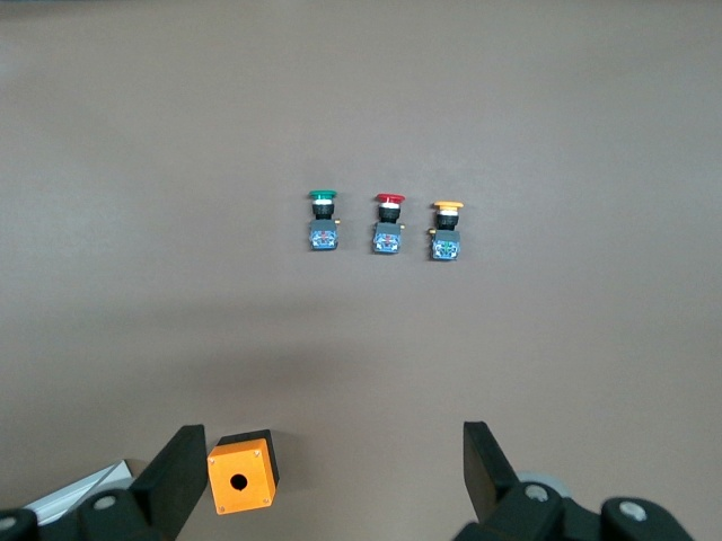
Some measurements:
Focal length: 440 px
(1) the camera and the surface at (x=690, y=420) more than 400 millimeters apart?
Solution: Yes.
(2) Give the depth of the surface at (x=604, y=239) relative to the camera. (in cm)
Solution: 60.5 centimeters.
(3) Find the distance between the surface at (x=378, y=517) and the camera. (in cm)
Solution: 62.7 centimeters.
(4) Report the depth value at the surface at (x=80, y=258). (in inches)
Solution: 23.5 inches.
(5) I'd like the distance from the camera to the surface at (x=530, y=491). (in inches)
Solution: 4.1 inches.
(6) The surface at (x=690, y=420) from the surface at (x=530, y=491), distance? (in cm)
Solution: 69.4 centimeters.
